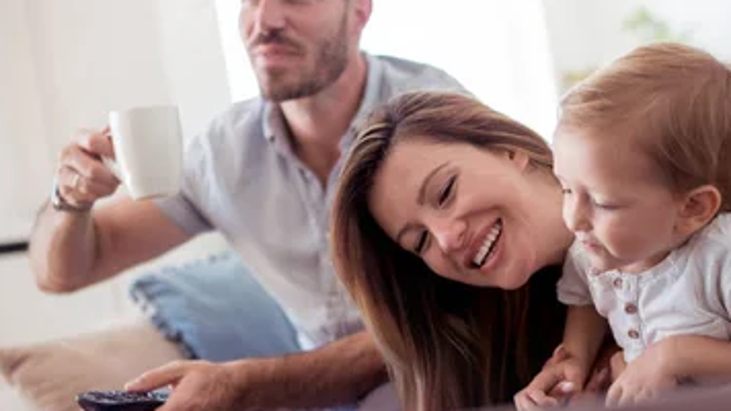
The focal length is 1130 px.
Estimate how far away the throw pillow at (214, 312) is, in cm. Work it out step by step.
Endpoints: (130, 285), (299, 350)
Physical span ≈ 37.5 cm
Span in pixels = √((299 - 130)² + (350 - 285)²) = 181 px
Depth = focal length · physical span / span in pixels = 1130 · 37.5 / 181 = 234.1 cm
